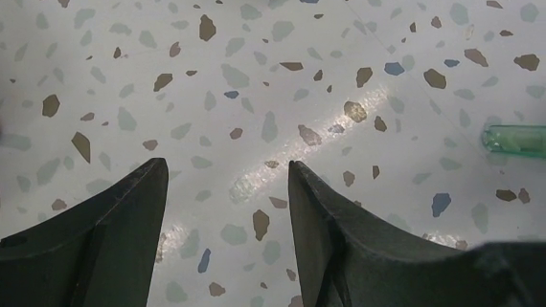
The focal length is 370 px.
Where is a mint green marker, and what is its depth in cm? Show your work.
Position in the image: (512, 140)
Edge pixels: (514, 154), (516, 125)
Apparent span = √((516 − 514)² + (154 − 125)²) = 29 px
Real span ≈ 2.2 cm
Distance from the camera = focal length × real span / apparent span = 370 × 2.2 / 29 = 28.1 cm
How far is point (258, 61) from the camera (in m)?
0.304
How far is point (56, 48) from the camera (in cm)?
31.3
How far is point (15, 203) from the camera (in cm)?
27.3
